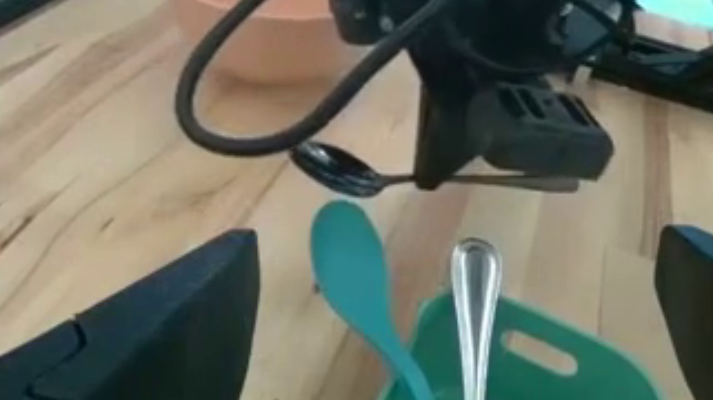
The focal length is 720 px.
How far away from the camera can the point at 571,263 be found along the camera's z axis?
420mm

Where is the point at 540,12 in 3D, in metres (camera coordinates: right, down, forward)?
(0.082, -0.083, 0.308)

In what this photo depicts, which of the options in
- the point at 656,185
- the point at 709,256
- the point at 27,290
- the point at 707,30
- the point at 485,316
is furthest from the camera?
the point at 707,30

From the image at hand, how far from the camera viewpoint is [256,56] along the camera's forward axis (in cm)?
47.3

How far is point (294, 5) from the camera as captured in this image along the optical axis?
22.07 inches

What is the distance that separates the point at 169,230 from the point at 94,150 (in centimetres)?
8.4

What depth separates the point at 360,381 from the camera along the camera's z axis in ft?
1.11

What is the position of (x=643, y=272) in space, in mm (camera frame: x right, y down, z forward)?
(171, 43, 423)

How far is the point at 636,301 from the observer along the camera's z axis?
1.320 feet

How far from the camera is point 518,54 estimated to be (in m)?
0.32

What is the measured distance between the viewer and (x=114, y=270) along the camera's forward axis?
0.37 meters

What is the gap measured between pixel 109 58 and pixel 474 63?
0.31 m

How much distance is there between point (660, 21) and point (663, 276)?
69.4 cm

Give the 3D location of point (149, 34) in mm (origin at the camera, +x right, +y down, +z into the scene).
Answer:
(-157, -127, 553)

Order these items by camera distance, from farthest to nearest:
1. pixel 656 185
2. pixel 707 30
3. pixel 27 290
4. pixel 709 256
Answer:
pixel 707 30, pixel 656 185, pixel 27 290, pixel 709 256

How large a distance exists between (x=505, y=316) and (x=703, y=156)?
0.30 metres

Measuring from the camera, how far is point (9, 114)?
1.490ft

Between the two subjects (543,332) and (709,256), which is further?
(543,332)

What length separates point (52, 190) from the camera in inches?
16.05

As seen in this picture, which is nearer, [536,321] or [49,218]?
[536,321]

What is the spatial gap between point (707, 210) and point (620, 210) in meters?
0.07

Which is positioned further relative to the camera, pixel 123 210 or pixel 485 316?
pixel 123 210

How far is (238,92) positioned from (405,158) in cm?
12.8
